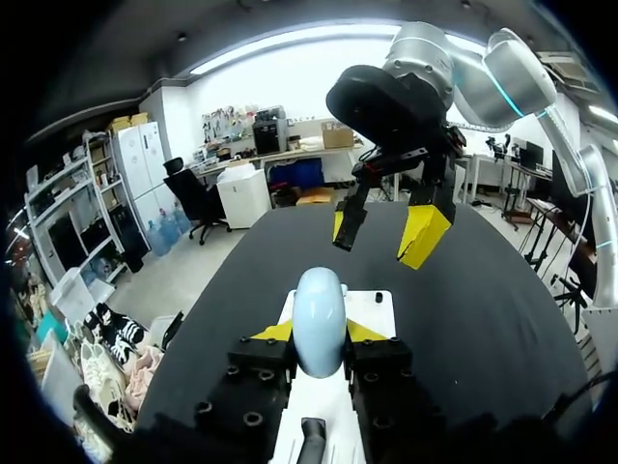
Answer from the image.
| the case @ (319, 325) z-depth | 8 cm. |
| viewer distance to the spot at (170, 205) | 258 cm. |
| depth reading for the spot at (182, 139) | 257 cm. |
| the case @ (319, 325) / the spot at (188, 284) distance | 198 cm. |
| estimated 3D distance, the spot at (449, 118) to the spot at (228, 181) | 299 cm. |
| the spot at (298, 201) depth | 242 cm. |
